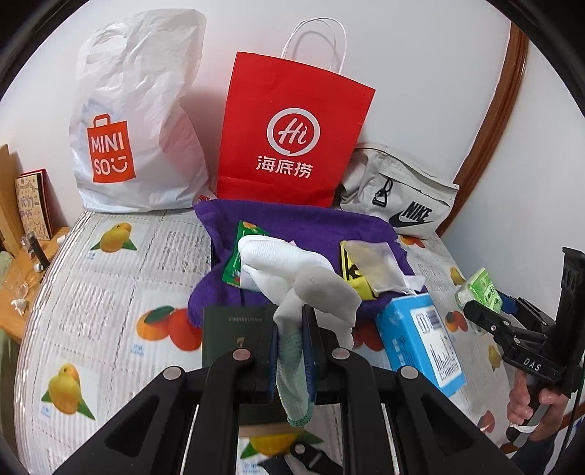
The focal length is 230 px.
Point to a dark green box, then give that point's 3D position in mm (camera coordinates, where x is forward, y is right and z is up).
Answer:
(234, 329), at (185, -47, -66)

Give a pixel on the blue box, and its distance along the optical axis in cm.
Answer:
(421, 340), 23.1 cm

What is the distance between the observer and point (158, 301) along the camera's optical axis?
0.781ft

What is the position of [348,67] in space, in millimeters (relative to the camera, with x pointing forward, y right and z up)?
(334, 124, 386)

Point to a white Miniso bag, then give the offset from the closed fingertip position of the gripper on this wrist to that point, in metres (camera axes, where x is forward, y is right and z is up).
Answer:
(139,121), offset (0.064, -0.184, 0.198)

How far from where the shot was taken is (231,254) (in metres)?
0.30

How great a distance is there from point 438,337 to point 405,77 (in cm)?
53.9

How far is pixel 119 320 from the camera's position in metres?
0.20

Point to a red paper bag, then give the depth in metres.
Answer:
(293, 135), 0.326 metres

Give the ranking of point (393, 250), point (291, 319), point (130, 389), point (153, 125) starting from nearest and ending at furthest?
point (291, 319), point (130, 389), point (153, 125), point (393, 250)

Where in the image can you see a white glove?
(293, 270)

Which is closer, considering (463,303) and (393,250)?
(463,303)

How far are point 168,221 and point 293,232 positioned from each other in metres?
0.22

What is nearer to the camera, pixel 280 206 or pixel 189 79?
pixel 189 79

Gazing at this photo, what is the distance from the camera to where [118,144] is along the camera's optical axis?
20.4 cm

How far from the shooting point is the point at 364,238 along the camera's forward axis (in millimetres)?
421

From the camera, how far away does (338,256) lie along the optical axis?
362 mm

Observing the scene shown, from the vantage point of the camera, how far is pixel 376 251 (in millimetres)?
357

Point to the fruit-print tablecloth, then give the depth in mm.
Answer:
(110, 292), 219 mm

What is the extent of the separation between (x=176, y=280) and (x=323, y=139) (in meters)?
0.31

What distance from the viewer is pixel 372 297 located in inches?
11.87

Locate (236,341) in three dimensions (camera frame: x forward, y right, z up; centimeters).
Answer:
(17.7, -4.5, -7.4)

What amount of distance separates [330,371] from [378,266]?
287 mm
